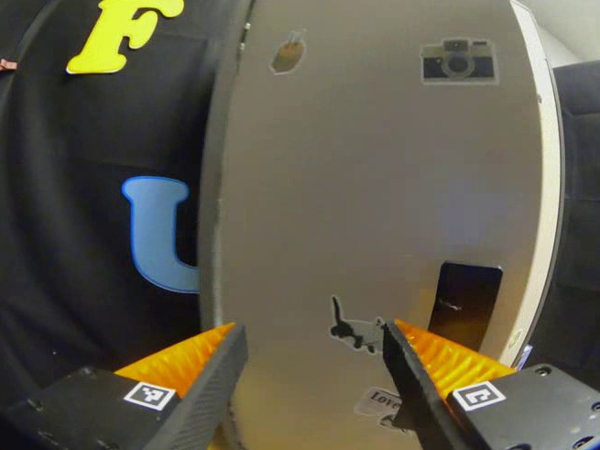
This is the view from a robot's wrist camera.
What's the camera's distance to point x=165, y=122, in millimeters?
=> Roughly 560 mm.
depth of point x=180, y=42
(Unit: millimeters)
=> Maybe 526 mm.
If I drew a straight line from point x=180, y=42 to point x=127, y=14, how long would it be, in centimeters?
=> It's about 23.4 cm.
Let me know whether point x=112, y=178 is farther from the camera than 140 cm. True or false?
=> False
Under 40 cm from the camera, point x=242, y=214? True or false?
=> True
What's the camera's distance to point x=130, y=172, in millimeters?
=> Depth: 567 mm.
